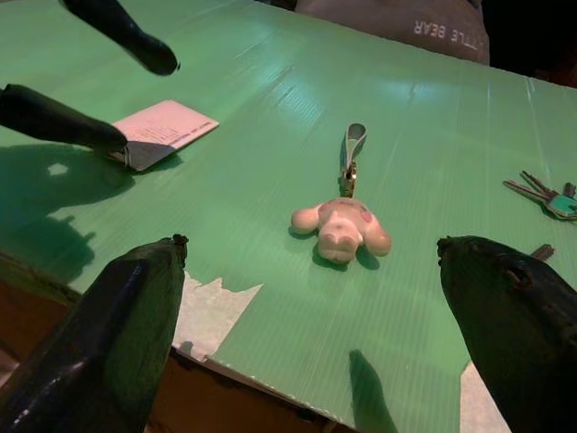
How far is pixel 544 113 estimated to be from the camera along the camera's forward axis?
382mm

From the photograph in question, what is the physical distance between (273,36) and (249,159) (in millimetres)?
243

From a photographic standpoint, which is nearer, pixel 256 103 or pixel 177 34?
pixel 256 103

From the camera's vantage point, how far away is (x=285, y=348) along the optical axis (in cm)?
17.0

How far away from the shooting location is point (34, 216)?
0.657 ft

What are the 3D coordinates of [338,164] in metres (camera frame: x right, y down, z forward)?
(0.036, -0.037, 0.271)

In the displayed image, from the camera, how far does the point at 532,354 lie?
67 mm

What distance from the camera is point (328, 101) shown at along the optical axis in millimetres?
338

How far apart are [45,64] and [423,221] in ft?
1.06

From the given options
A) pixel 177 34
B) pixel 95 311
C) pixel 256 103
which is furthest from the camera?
pixel 177 34

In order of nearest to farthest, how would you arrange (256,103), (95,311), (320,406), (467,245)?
(95,311) < (467,245) < (320,406) < (256,103)

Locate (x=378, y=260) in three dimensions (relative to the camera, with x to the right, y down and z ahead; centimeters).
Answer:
(5.0, 2.4, 21.2)

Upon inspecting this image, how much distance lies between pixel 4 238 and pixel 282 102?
222mm

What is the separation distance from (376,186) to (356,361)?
0.415 feet

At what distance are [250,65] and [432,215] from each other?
0.23 metres

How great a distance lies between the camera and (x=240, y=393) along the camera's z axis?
0.17 metres

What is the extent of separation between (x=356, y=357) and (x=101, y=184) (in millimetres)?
172

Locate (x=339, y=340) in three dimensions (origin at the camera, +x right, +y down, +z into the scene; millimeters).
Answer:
(23, 57, 175)

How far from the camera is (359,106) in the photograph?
1.115 ft

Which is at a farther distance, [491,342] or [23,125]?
[23,125]

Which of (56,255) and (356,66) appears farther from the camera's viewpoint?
(356,66)

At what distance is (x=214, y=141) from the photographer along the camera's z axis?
270 mm

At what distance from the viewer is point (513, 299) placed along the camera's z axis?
7.2cm
